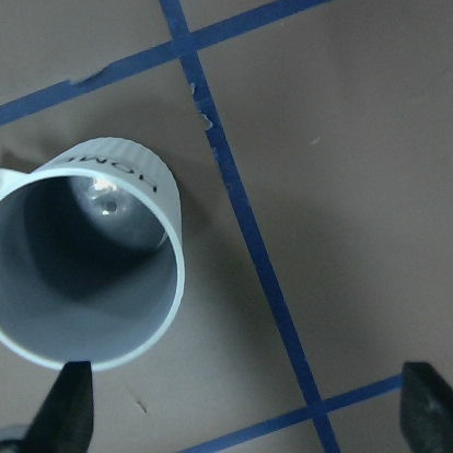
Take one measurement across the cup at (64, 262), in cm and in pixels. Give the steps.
Actual size ≈ 8.4 cm
Edges: (38, 169), (95, 370)
Apparent size = √((95 - 38)² + (370 - 169)²) = 209 px
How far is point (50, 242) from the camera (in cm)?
24.7
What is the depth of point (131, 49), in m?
0.23
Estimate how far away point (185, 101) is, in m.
0.24
